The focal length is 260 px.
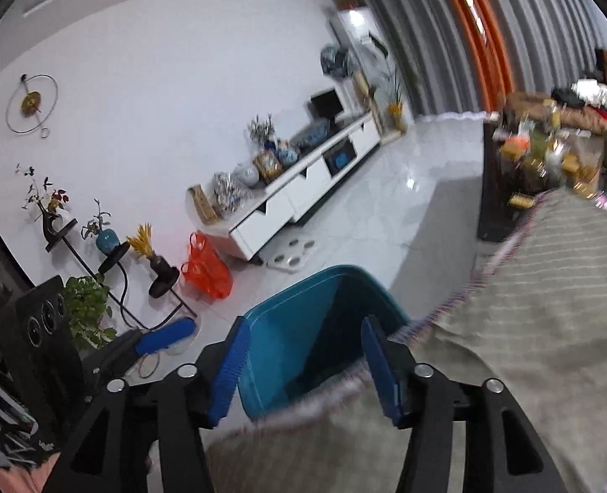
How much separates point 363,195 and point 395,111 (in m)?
1.459

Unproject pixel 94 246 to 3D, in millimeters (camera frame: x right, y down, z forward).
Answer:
(-1160, -14, 1071)

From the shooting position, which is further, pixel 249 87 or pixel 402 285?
pixel 249 87

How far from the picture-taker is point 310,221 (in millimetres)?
1870

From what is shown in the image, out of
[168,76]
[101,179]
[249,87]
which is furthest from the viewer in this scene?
[249,87]

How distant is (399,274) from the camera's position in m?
1.149

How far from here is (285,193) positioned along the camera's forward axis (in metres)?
1.688

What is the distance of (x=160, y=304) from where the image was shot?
140.6 cm

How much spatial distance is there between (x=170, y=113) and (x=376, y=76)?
2294mm

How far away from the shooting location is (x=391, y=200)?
165.4 cm

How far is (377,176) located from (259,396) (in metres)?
2.036

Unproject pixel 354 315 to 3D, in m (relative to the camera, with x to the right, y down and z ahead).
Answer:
(0.077, 0.103, 0.370)

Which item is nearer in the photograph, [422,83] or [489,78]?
[489,78]

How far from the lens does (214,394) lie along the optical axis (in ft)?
0.218

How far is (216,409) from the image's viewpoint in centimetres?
6.4

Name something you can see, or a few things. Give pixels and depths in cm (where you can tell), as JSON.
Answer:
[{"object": "grey striped sofa cover", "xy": [538, 303]}, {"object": "white TV cabinet", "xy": [308, 178], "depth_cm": 181.6}, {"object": "orange plastic bag", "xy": [206, 271], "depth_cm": 148.3}]

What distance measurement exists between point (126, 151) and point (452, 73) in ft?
10.906

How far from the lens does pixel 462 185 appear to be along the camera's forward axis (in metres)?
1.442
